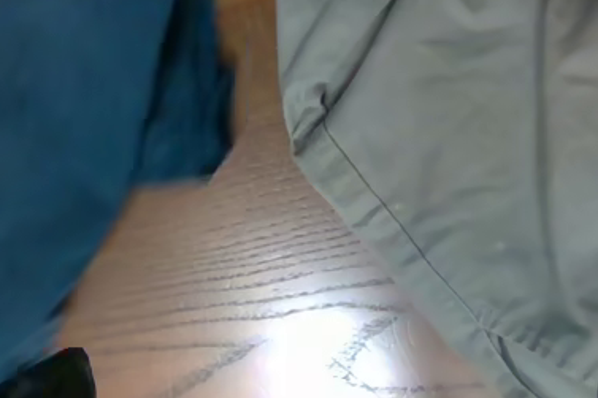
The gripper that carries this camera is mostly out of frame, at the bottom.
lateral delta fingertips to the blue cloth @ 42,103

left by 15.8 centimetres

How far does the TCP still need to travel forward to reach the level of the blue cloth @ 42,103?

approx. 19.1 centimetres

